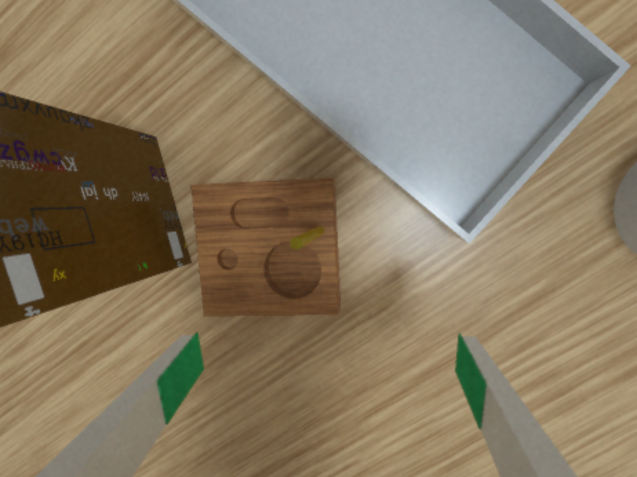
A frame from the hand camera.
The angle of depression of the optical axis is 79 degrees.
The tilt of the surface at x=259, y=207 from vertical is 90 degrees.
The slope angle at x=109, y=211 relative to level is 90 degrees.
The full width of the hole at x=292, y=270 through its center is 3.2cm.
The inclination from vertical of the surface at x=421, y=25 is 90 degrees.
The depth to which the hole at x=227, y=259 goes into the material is 0.5cm.
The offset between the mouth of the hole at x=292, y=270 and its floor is 0.9cm.
